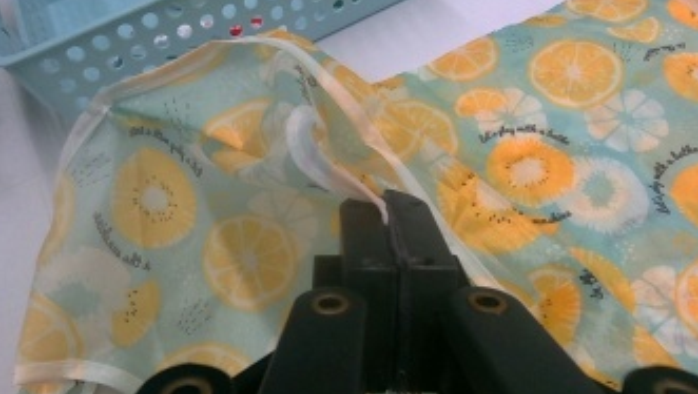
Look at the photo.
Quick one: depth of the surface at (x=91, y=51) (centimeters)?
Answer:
25.4cm
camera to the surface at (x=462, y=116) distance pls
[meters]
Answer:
0.278m
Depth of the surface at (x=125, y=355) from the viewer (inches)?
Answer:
8.3in
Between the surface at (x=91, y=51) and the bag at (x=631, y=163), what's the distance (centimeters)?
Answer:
30.4cm
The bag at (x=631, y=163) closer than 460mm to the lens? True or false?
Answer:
true
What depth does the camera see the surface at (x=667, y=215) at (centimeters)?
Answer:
23.1cm
